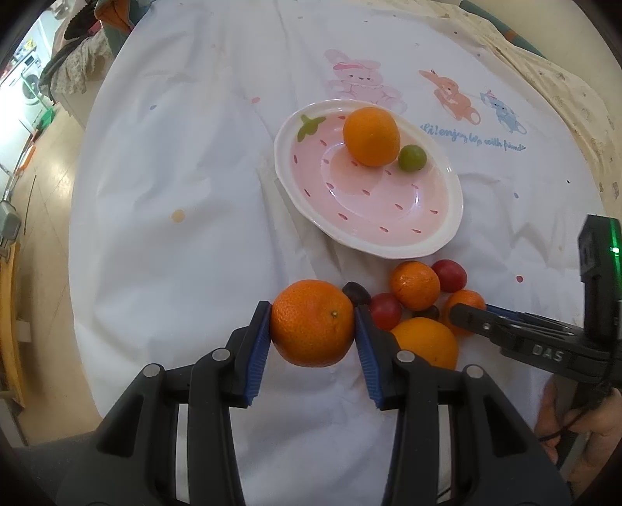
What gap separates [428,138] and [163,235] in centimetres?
29.6

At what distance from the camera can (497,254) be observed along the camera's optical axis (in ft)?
0.716

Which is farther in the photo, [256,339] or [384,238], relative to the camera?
[384,238]

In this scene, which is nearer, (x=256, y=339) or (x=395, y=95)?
(x=256, y=339)

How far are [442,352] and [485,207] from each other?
0.658ft

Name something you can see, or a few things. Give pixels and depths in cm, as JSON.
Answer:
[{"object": "white cloth", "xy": [175, 253], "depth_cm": 16.1}, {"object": "blue lettering", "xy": [472, 138], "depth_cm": 27.4}, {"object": "printed bunny", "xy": [360, 82], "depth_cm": 28.3}, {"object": "mandarin", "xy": [312, 323], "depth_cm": 10.1}]

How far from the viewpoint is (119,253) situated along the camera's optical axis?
5.92 inches

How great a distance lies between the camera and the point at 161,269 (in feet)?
0.511

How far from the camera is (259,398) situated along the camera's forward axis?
141mm

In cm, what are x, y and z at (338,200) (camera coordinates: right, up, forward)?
(2.3, 4.5, 21.7)

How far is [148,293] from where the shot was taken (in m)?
0.149

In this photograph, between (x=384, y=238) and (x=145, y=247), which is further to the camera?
(x=384, y=238)

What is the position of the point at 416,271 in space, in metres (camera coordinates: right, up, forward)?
(0.081, -0.017, 0.174)

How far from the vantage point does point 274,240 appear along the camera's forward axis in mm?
184

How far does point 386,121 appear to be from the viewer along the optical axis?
199 mm

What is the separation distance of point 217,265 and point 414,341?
0.492 feet

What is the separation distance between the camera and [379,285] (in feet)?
0.637

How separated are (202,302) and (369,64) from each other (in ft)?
1.336
